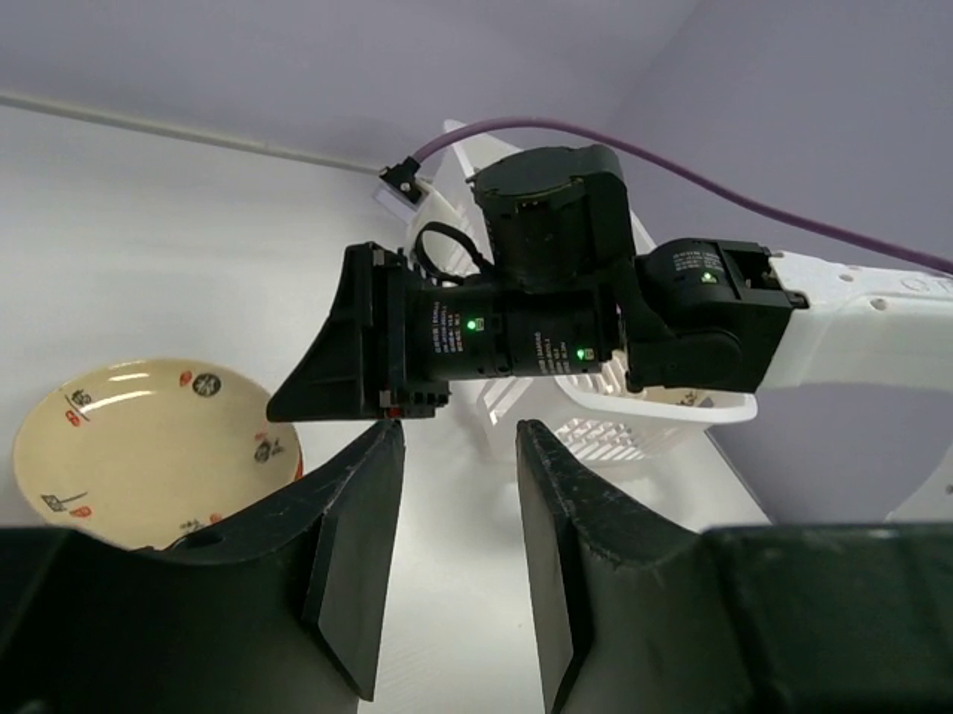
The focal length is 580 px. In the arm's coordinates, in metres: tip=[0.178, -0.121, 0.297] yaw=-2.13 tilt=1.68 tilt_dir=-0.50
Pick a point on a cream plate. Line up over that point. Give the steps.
Cream plate: pixel (149, 446)
Where the gripper would land: below the image
Gap right in the image ≈ -0.089 m
Gap up in the image ≈ 0.144 m
Image right, in the arm's axes = (cos(yaw), sin(yaw)) = (cos(-2.13), sin(-2.13)) = (-0.531, -0.848)
Image up, in the arm's axes = (-sin(yaw), cos(yaw)) = (0.848, -0.531)
Move = gap right × image right + gap up × image up = -0.089 × (-0.531, -0.848) + 0.144 × (0.848, -0.531) = (0.169, -0.001) m
Target = tip + move = (0.178, -0.121) + (0.169, -0.001) = (0.347, -0.122) m
Length of the move = √(0.169² + (-0.001)²) = 0.169 m
Already lined up (within 0.02 m)? 0.169 ≥ 0.02, so no
